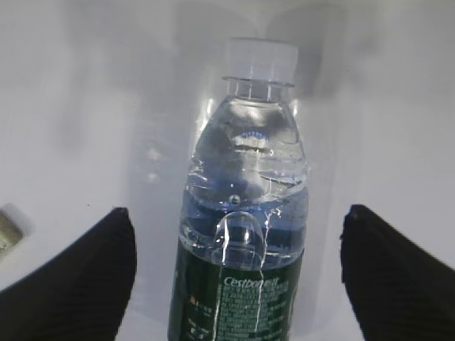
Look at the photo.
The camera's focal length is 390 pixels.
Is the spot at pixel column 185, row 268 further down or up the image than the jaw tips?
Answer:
down
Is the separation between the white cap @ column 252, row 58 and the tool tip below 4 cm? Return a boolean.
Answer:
false
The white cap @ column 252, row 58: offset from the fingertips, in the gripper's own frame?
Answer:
right: 0.8 cm / up: 3.6 cm / forward: 5.9 cm
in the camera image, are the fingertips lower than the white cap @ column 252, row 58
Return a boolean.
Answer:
true
